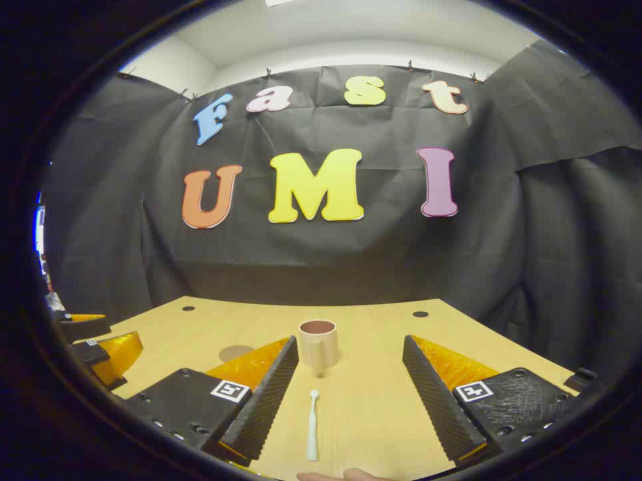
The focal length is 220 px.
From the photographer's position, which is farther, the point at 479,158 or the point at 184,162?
the point at 184,162

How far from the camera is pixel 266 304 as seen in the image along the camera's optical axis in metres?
0.791

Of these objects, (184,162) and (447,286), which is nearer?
(447,286)

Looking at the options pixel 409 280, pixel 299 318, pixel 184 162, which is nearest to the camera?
pixel 299 318

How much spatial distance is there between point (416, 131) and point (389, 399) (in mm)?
996

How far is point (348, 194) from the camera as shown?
74.9 centimetres

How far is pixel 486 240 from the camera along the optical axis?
65.6 centimetres

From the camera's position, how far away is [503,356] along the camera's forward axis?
0.883 feet

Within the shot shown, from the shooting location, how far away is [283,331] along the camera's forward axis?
1.793 feet

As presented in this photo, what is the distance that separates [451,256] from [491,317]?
15.56 inches

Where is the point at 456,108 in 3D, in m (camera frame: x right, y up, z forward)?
(0.601, 0.731, 0.675)

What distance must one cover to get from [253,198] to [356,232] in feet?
1.370

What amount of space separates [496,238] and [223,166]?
3.888ft

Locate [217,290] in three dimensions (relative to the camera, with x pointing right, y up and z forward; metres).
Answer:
(-0.439, -0.227, 0.802)

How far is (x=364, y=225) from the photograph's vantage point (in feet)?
2.428

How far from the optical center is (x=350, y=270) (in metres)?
0.755

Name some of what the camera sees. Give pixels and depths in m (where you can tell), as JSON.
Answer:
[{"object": "coaster", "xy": [236, 352], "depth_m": 0.416}, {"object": "white toothbrush", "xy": [312, 425]}, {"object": "cup", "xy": [317, 344], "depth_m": 0.332}]

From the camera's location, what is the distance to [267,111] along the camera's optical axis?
79.5 cm
